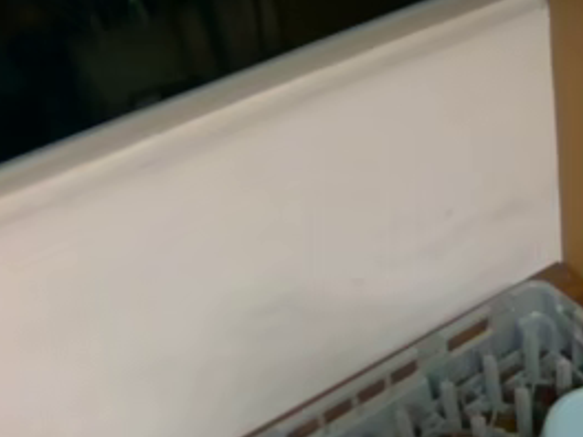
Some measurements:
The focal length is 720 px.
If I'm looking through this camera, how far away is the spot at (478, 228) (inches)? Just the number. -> 32.1
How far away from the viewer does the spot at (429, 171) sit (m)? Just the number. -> 0.756
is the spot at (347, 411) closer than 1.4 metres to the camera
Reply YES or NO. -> YES
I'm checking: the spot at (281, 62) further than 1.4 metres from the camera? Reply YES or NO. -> NO
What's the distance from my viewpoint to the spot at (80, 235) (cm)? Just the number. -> 65.4
